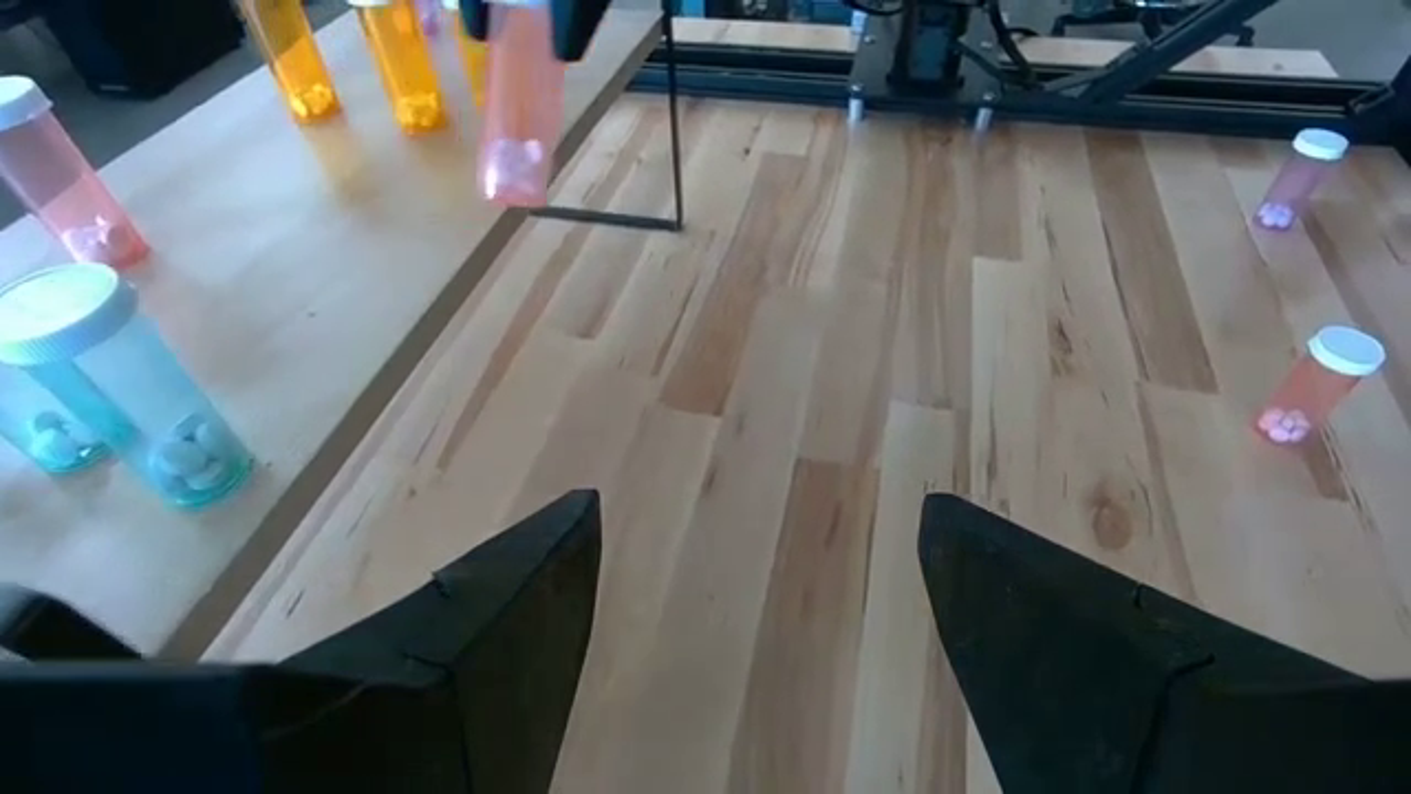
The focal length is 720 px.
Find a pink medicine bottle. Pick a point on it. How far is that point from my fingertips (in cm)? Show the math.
Where the fingertips would meet: pixel (776, 527), depth ≈ 11.0 cm
Pink medicine bottle: pixel (1345, 353), depth ≈ 32.5 cm
Ahead = object depth - fingertip depth = 32.5 - 11.0 = 21.5 cm
Right of the fingertips ≈ 28.3 cm
Down from the fingertips ≈ -4.2 cm
Straight-line distance = √(ahead² + right² + down²) = √(21.5² + 28.3² + (-4.2)²) = 35.8 cm
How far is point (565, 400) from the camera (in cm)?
41.1
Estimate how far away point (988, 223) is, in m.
0.508
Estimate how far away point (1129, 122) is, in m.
0.585
